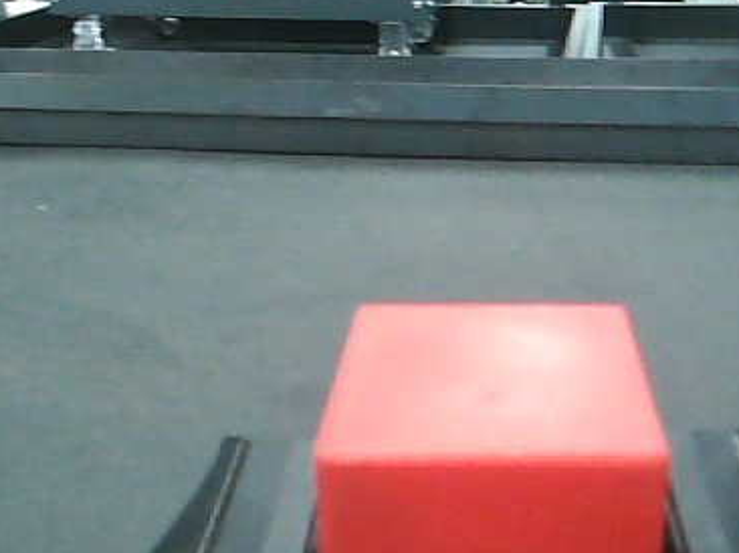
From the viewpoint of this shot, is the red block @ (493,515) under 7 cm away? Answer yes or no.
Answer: no
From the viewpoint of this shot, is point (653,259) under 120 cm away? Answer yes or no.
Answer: yes
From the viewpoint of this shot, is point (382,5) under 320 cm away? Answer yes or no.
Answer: yes
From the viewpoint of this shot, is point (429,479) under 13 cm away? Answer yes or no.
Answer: yes
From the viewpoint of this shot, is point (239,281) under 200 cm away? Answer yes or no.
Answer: yes
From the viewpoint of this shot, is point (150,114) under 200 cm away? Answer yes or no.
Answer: yes
